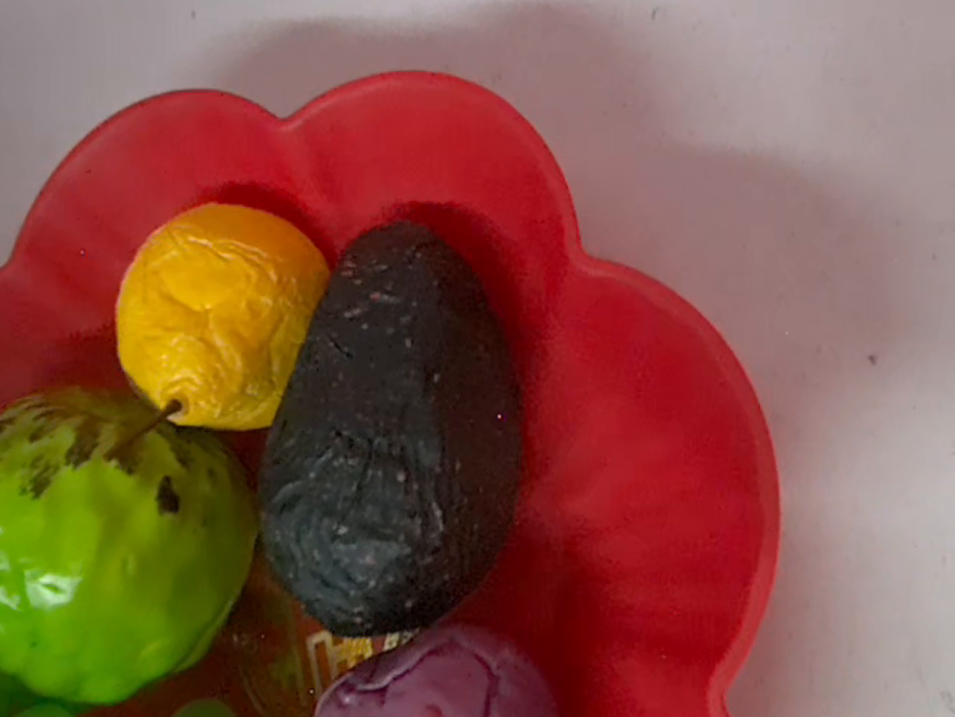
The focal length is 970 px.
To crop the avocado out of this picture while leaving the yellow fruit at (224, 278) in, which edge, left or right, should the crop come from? Right
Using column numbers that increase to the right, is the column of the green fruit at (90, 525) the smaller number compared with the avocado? Yes
